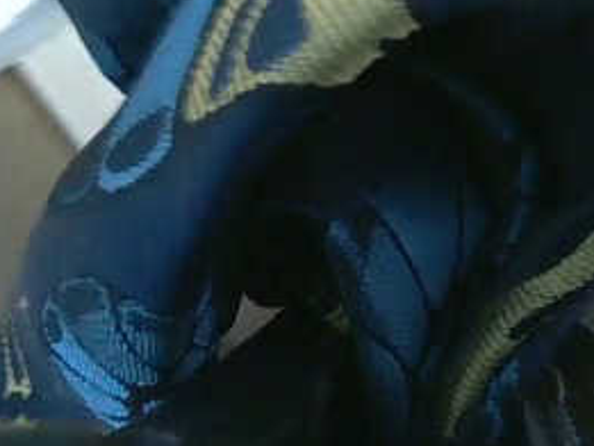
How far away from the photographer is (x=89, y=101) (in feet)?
0.606

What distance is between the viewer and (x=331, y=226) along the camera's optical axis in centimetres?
9.0

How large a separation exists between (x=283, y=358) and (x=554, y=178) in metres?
0.031

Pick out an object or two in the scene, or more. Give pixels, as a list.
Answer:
- blue-and-gold tie [353,128]

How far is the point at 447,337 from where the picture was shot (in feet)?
0.299

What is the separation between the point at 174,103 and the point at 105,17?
0.028 m

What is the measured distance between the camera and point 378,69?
90mm

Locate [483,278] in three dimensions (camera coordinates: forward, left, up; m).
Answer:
(0.090, -0.017, -0.005)

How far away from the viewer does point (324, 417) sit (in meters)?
0.082

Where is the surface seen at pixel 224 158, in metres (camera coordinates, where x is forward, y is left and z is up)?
(0.081, 0.006, 0.005)

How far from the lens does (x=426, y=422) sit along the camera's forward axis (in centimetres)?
9.1

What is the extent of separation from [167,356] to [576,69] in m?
0.044

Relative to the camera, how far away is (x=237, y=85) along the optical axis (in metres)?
0.081

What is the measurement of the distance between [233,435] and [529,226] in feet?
0.105

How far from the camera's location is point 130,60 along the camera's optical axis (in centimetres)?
10.9
